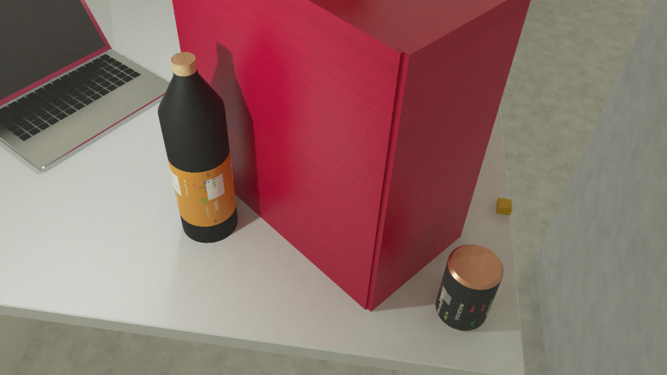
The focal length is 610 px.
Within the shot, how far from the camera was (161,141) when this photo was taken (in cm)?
110.6

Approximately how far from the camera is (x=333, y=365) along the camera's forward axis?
1783 mm

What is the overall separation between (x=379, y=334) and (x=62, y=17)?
2.927ft

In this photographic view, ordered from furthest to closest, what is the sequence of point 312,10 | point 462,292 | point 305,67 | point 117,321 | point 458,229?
1. point 458,229
2. point 117,321
3. point 462,292
4. point 305,67
5. point 312,10

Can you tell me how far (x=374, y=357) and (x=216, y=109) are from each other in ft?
1.30

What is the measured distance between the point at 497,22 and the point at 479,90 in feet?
0.29

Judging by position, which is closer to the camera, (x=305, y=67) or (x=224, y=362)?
(x=305, y=67)

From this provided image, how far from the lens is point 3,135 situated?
108.4 cm

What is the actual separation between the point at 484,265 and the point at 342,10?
389 mm

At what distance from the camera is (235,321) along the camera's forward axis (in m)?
0.85

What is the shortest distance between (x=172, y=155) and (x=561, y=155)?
6.559ft

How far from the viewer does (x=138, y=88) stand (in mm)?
1192

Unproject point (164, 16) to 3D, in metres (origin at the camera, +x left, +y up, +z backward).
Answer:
(0.392, 0.395, -1.402)

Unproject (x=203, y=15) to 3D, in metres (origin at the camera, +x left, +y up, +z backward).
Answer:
(0.171, 0.227, -0.800)

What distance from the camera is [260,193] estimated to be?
0.94m

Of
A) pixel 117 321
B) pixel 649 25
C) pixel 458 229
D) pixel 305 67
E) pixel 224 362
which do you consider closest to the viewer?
pixel 305 67

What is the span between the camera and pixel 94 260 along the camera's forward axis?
91.7 cm

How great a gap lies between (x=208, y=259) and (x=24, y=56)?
0.59 m

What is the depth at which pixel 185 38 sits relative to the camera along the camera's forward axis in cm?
87.2

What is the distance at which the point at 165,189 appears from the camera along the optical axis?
1.02 meters

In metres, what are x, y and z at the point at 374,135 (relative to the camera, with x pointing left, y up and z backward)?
(-0.044, 0.056, -0.652)

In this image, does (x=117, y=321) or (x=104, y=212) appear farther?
(x=104, y=212)

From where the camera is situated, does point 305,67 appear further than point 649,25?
No
